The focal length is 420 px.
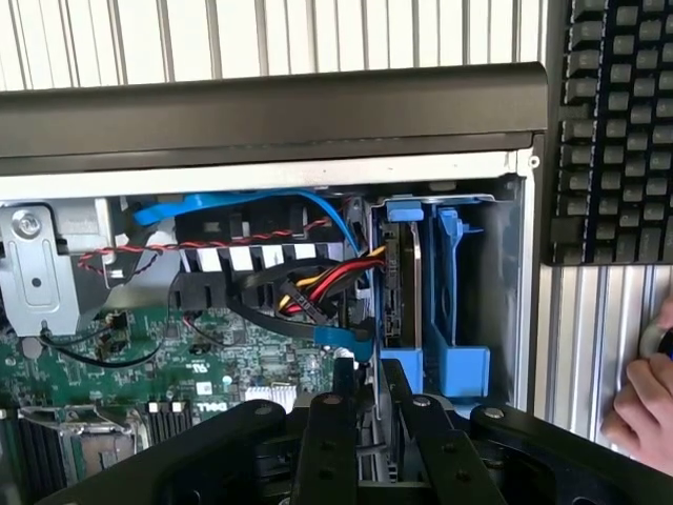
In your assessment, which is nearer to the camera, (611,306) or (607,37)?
(607,37)

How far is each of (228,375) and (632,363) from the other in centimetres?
36.2

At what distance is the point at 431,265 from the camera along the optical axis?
0.785ft

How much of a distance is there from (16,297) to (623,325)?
0.481 meters

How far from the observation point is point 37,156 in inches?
7.18

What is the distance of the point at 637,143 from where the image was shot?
30.6 cm

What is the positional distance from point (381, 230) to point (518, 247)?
0.065m

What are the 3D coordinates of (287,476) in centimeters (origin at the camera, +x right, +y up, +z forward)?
(-1.2, -5.3, 10.0)

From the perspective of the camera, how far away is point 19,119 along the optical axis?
180 millimetres

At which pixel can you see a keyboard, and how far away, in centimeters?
(620,127), 30.2 centimeters

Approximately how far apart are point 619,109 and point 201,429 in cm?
34.9

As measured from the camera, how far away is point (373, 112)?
17.4cm

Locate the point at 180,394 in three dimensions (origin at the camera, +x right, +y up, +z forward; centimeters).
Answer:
(-13.9, -12.3, 36.8)

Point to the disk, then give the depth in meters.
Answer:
(404, 284), 0.207 meters

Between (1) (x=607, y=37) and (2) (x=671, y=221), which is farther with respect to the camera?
(2) (x=671, y=221)

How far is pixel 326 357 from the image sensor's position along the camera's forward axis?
0.358 meters

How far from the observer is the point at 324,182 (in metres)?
0.180

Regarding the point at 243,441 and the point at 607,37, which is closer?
the point at 243,441

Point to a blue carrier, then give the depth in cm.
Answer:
[452, 284], 22.7 cm

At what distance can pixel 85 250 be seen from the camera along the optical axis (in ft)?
0.867
